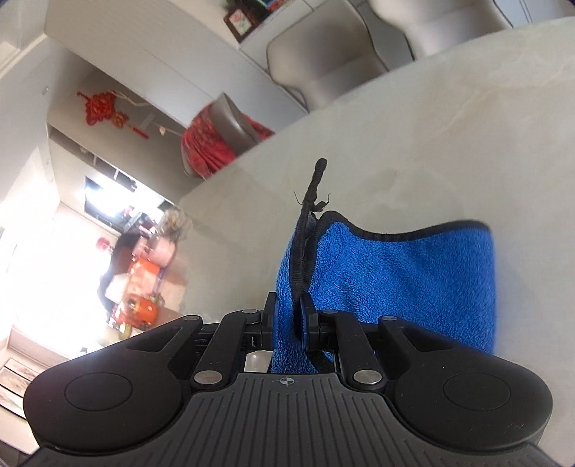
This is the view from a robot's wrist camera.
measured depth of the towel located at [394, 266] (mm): 198
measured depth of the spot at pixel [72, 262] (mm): 3811
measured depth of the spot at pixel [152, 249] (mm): 731
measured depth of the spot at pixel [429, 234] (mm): 196
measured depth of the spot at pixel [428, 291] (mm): 161
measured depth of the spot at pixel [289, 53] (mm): 874
